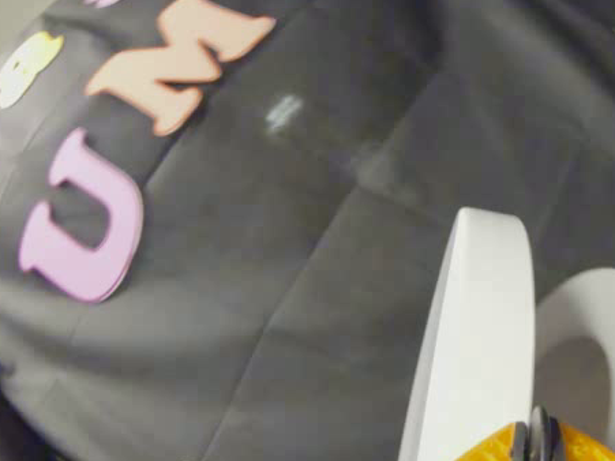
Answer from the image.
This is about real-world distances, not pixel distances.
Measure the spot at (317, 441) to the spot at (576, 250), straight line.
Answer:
roughly 56.7 cm
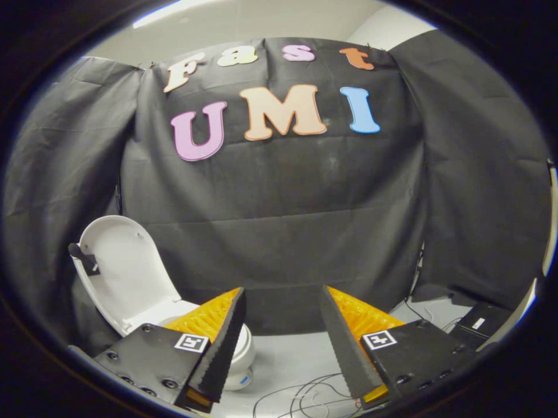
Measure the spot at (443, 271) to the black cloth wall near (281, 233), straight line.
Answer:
roughly 84.8 cm
